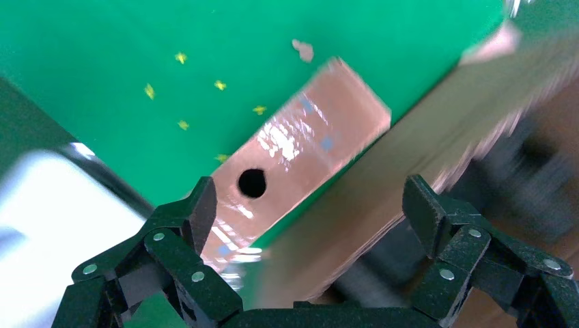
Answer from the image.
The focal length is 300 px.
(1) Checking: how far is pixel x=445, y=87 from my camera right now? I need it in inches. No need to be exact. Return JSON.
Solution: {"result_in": 15}
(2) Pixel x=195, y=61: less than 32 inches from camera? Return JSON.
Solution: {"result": true}
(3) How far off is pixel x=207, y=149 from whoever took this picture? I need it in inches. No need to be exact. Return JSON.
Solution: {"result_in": 17}
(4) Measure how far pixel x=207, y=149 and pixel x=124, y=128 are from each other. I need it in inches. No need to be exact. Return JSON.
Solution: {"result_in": 5}
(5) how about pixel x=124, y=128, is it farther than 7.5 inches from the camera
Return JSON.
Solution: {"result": true}
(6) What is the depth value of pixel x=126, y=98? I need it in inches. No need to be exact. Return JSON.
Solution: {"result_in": 16}
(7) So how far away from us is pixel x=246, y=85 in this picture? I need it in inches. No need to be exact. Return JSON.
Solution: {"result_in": 16}
